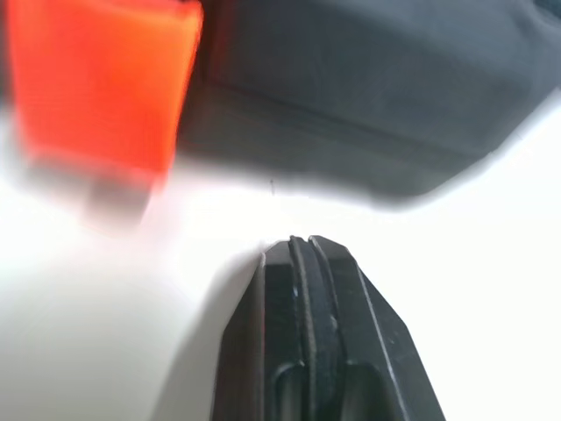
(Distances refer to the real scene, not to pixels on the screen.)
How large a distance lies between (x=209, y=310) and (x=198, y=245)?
0.70 inches

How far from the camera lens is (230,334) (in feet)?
0.208

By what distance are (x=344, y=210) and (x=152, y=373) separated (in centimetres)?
7.6

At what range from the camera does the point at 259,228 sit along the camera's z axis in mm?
107

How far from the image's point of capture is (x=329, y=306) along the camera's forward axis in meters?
0.062

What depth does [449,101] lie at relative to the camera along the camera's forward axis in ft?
0.308

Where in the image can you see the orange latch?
(101, 82)

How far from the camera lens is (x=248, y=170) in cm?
11.0

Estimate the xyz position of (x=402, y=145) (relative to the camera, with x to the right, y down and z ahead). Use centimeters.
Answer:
(3.7, -1.9, 10.5)

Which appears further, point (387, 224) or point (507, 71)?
point (387, 224)

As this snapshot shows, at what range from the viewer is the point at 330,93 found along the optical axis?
0.280 feet

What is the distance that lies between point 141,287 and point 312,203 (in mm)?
58

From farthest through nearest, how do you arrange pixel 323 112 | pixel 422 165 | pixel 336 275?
pixel 422 165, pixel 323 112, pixel 336 275

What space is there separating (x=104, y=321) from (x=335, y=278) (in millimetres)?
54

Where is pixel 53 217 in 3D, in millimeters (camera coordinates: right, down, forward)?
(-56, 2, 85)

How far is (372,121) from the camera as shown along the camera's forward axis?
94 millimetres

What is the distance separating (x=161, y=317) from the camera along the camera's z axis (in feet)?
0.275
